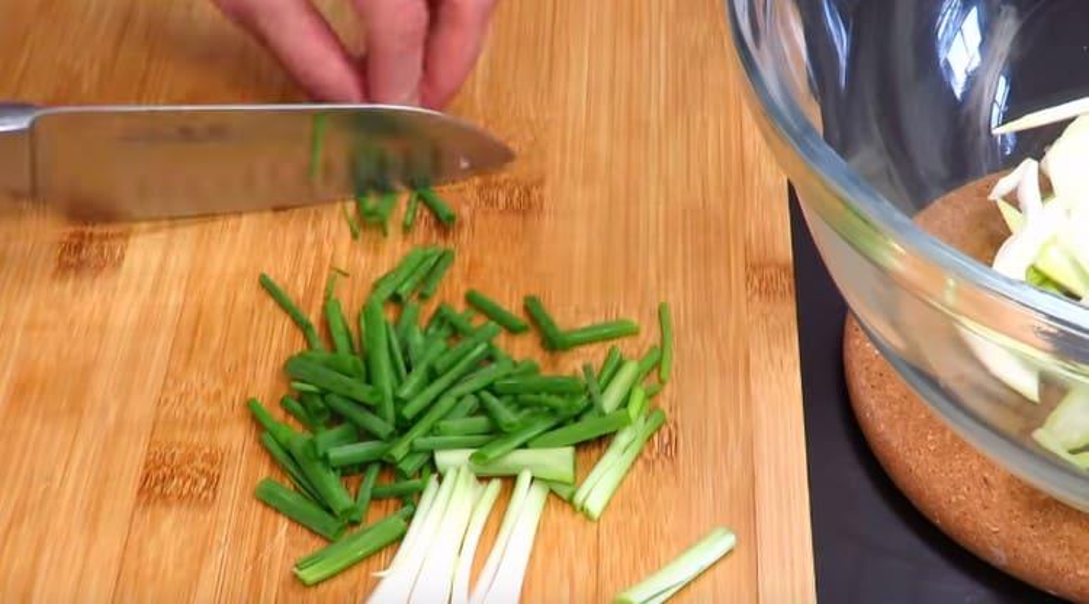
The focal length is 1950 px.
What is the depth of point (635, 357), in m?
0.676
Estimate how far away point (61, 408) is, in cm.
67.0
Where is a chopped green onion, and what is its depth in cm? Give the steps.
Position in the image: (379, 356)
Opposite edges: (370, 298), (389, 423)
Apparent size = sqrt((389 - 370)^2 + (423 - 298)^2) = 126 px
Real size ≈ 4.3 cm
Distance = focal length * real size / apparent size = 1950 * 4.3 / 126 = 66.5 cm
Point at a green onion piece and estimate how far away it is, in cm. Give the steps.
Position in the image: (516, 463)
Opposite edges: (434, 460), (574, 465)
Apparent size = sqrt((574 - 434)^2 + (465 - 460)^2) = 140 px
Real size ≈ 4.6 cm
Distance = focal length * real size / apparent size = 1950 * 4.6 / 140 = 64.1 cm
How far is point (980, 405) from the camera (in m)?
0.567
